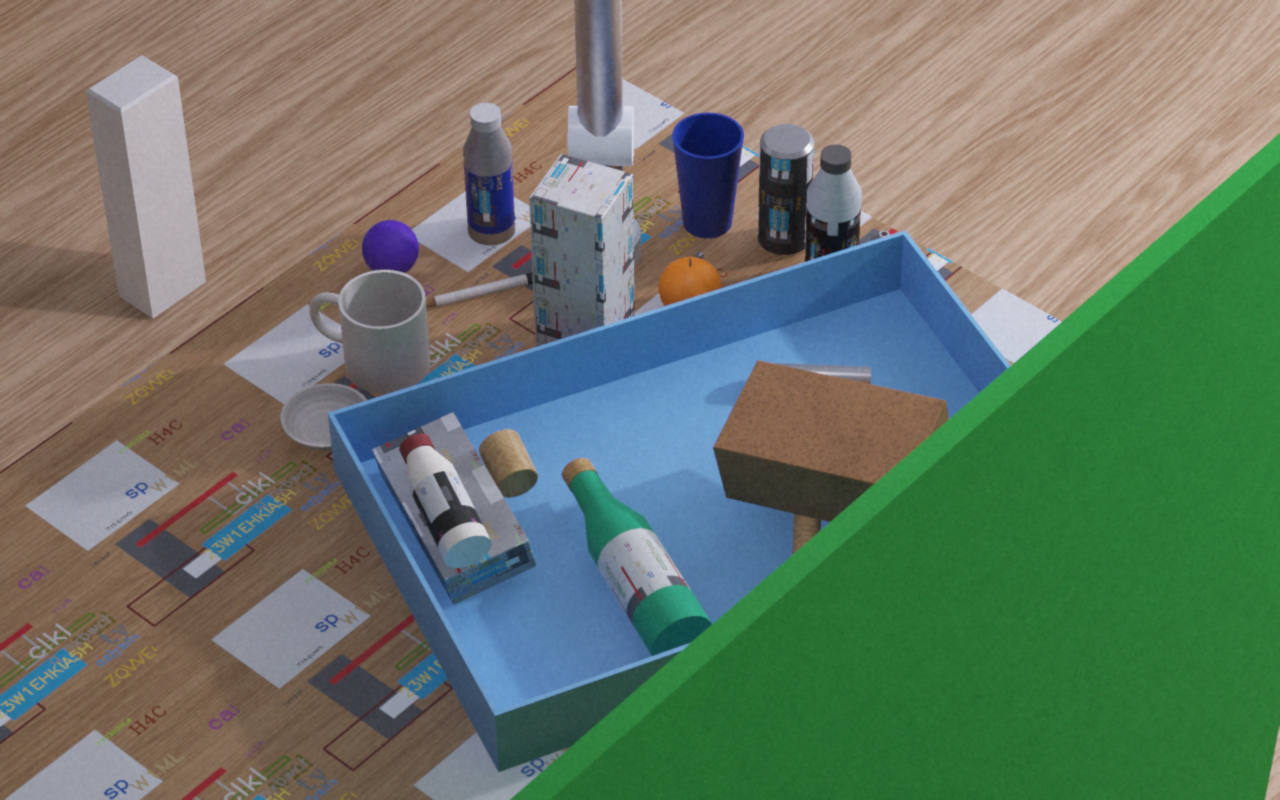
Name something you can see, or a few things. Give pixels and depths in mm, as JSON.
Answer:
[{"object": "bottle", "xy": [635, 565], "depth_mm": 2895}, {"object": "mug", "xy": [380, 330], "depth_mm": 3083}]

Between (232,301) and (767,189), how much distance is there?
5.096 feet

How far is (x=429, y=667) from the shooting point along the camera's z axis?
2.893 metres

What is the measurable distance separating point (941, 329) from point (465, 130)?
181.8cm

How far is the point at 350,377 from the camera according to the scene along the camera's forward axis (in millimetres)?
3151

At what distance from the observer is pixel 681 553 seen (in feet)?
9.791

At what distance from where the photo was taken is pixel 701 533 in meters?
3.002

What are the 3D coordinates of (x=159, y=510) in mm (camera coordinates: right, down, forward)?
(-445, 102, 3033)

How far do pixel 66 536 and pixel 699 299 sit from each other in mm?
634

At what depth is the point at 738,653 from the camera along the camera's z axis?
2.274 metres

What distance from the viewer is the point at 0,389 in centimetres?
448.3

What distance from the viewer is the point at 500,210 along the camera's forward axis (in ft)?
10.707

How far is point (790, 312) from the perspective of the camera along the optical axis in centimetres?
319.0

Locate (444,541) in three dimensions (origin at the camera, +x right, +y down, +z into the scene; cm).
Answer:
(-17.2, 12.5, 289.1)

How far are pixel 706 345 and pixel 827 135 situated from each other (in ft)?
5.683

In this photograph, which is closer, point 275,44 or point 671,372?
point 671,372

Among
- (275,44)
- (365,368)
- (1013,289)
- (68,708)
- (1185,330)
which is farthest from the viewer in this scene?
(275,44)

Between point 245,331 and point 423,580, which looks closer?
point 423,580
